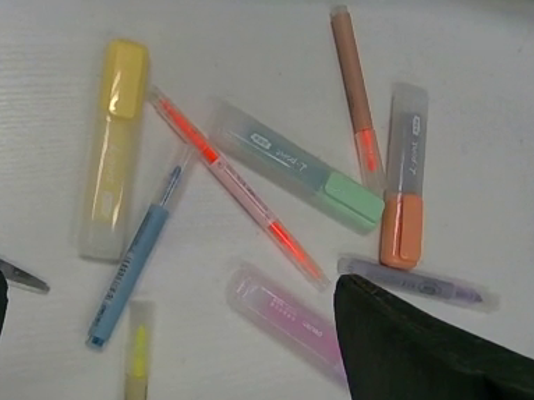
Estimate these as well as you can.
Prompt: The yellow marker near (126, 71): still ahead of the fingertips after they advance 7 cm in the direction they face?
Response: Yes.

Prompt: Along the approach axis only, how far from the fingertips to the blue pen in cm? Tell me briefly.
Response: 8.3 cm or so.

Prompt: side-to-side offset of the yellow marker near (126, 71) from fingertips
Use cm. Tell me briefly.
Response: Best guess: 2.7 cm to the left.

